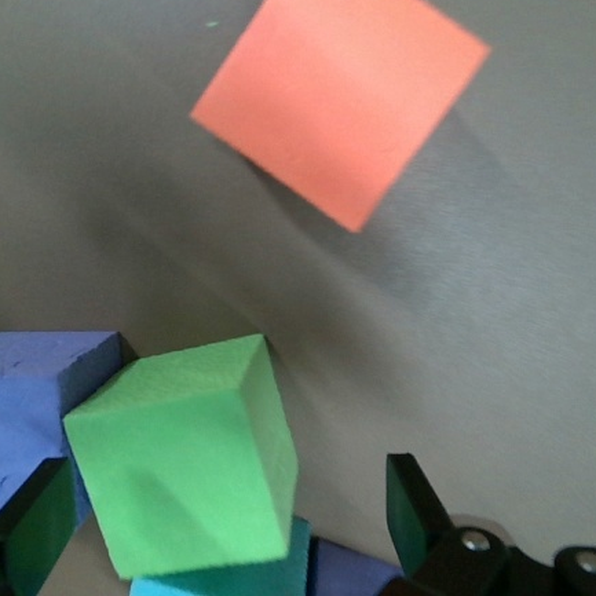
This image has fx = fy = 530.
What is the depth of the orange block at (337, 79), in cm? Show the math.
Physical size ≈ 5.7 cm
Edges: (254, 20), (423, 141)
Size in the image = √((423 - 254)² + (141 - 20)²) = 208 px
Depth = focal length · physical size / size in the image = 530 · 5.7 / 208 = 14.5 cm
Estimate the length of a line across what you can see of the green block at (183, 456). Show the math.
Physical size ≈ 7.7 cm
Edges: (163, 355), (206, 567)
Size in the image = √((206 - 163)² + (567 - 355)²) = 216 px
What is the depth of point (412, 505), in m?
0.12
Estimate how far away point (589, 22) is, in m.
0.19
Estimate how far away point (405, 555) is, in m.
0.13
